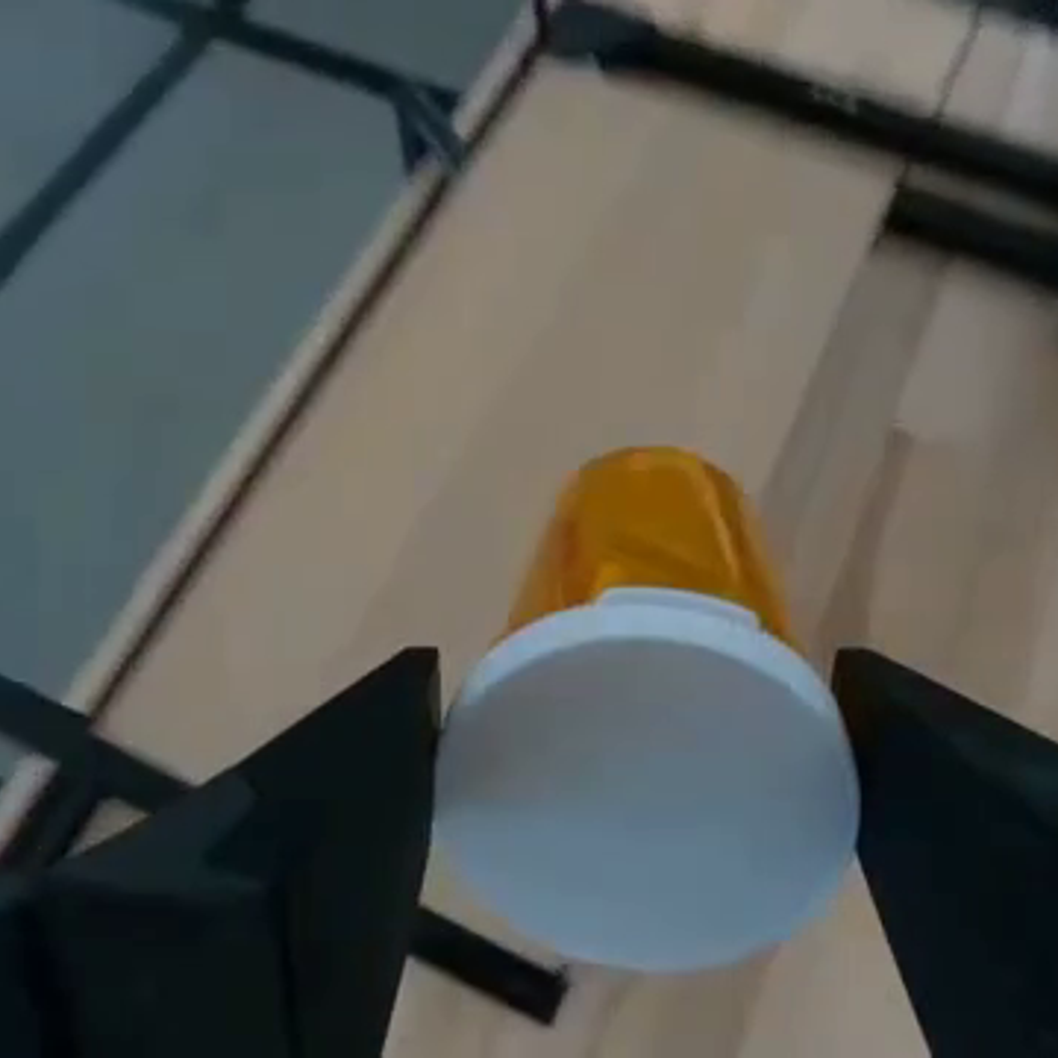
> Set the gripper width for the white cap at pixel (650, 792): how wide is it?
1.6 in
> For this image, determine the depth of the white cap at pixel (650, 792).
3.8 in
